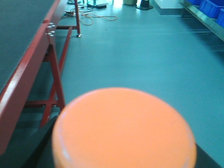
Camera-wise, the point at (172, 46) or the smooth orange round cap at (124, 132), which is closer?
the smooth orange round cap at (124, 132)
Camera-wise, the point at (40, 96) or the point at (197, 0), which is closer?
the point at (40, 96)
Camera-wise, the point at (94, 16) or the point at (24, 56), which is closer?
the point at (24, 56)
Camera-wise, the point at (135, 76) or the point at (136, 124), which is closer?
the point at (136, 124)
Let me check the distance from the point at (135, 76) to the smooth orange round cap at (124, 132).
1.73 m
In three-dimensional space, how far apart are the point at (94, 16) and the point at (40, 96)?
1.74 m
